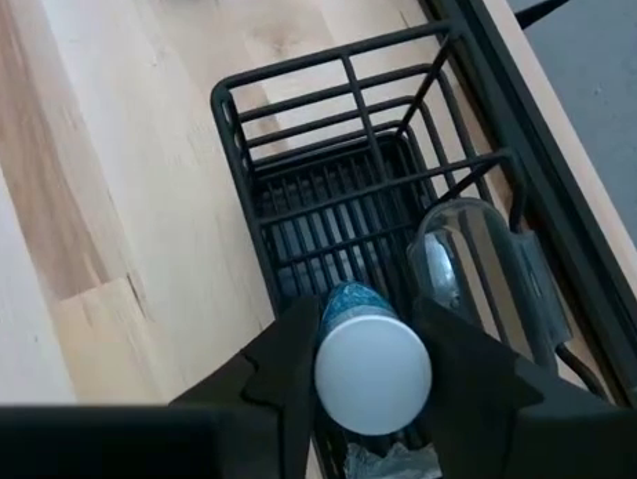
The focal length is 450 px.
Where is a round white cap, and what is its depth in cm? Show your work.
Location: (372, 374)
Opposite edges: (372, 315), (372, 435)
Span in the image = 435 − 315 = 120 px
Physical span ≈ 2.2 cm
Distance = focal length × physical span ÷ span in the image = 450 × 2.2 ÷ 120 = 8.3 cm
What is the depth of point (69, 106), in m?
0.19
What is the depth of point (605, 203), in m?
0.18
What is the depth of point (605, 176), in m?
0.21
